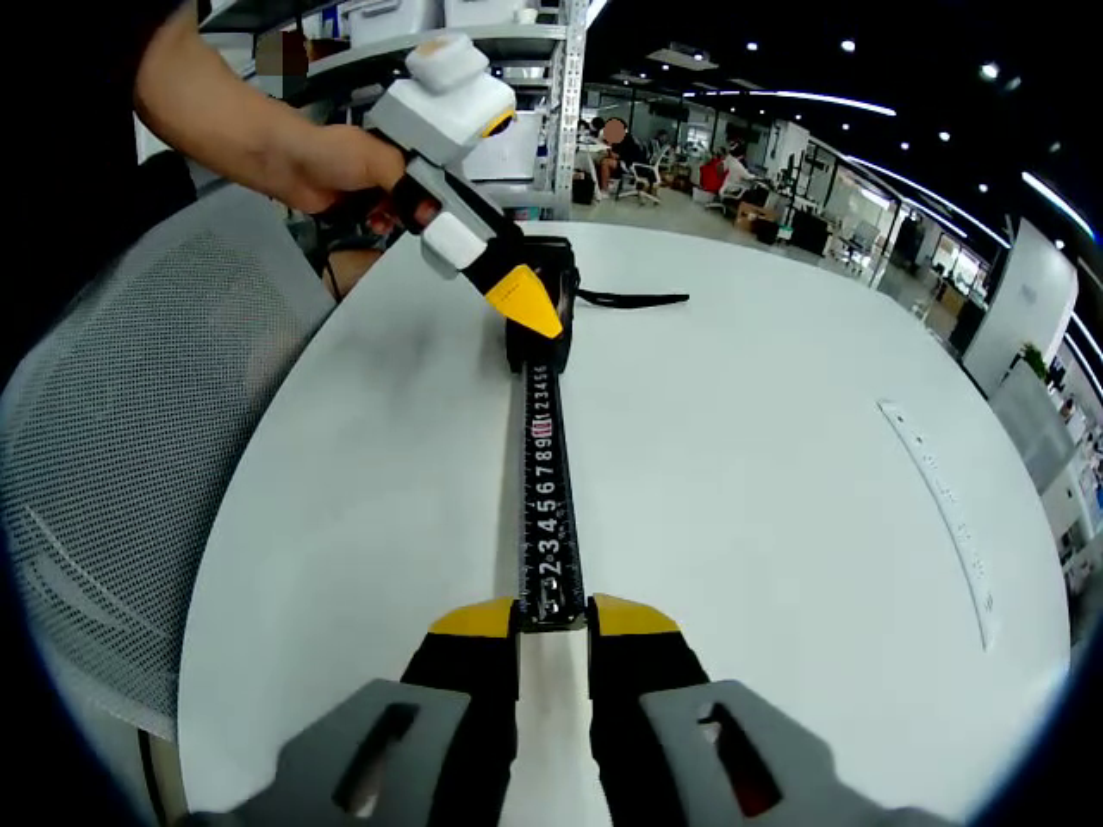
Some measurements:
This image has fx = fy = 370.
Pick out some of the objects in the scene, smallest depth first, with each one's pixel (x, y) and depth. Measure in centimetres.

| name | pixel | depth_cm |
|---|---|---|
| white storage bin | [510, 154] | 92.8 |
| cardboard box | [747, 214] | 348.6 |
| office chair | [641, 178] | 362.4 |
| office chair | [729, 198] | 383.8 |

